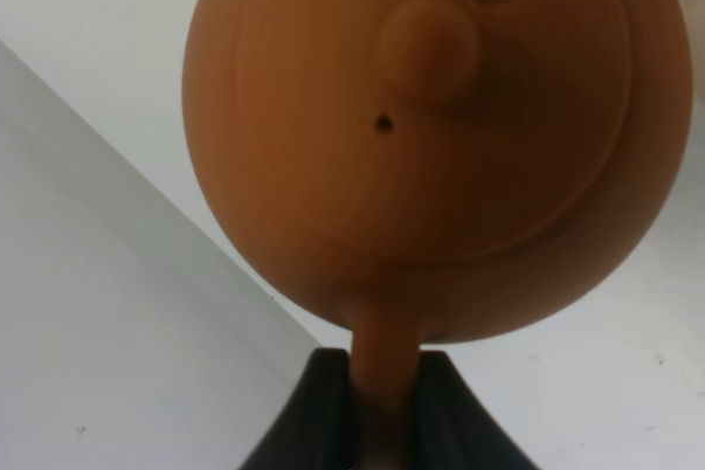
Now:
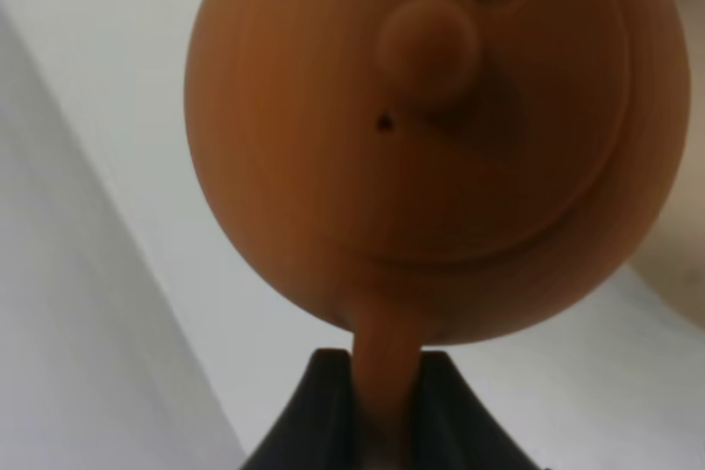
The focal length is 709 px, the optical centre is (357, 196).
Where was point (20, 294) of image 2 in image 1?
[150, 336]
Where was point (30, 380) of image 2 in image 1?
[185, 413]
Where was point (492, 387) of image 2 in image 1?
[628, 307]
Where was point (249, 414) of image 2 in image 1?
hidden
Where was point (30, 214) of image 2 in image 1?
[135, 260]
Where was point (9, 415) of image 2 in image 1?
[176, 451]
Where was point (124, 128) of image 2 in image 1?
[186, 152]
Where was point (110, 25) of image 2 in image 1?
[135, 58]
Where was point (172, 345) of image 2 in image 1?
[304, 343]
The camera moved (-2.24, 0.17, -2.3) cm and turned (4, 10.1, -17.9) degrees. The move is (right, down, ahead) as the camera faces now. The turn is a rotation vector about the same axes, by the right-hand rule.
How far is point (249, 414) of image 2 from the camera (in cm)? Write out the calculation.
In image 1: hidden, so can't triangulate
Estimated depth ≈ 39.0 cm
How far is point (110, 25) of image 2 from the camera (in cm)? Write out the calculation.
In image 1: (135, 58)
Lens distortion: small
Corrected for the turn = (135, 58) rotated by (-4, -10.1, 17.9) degrees = (45, 16)
Shift in x = 45 − 110 = -65 px
Pixels from centre = 45 − 357 = -312 px
Depth = (focal length × move right − pixels from centre × move ahead) / shift = (709 × (-2.24) − (-312) × (-2.3)) / (-65) = (-1588.16 − 717.6) / (-65) = -2305.76 / (-65) = 35.5 cm
